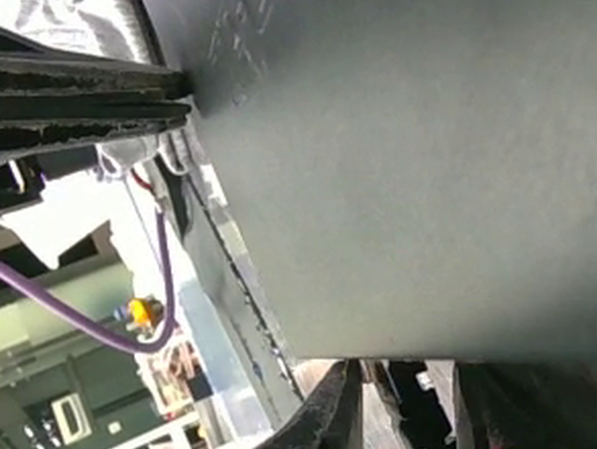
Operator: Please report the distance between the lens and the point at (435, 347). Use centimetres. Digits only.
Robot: 9
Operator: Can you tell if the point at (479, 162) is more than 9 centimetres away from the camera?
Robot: Nope.
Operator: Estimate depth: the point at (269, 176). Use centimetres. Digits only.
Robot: 13
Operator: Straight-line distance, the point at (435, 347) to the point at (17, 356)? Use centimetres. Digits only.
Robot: 570
